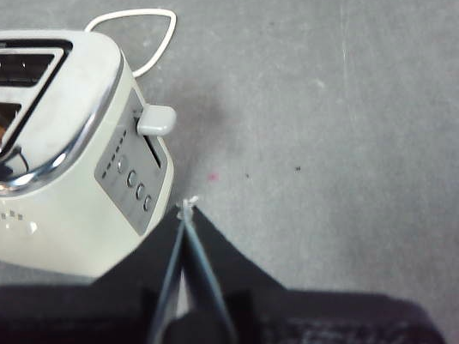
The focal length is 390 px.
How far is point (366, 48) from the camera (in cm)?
47.4
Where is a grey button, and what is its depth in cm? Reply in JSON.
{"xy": [147, 205], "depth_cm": 33.6}
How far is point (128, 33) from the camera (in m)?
0.598
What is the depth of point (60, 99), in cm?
26.6
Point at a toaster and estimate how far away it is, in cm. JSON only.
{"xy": [70, 188], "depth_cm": 25.0}
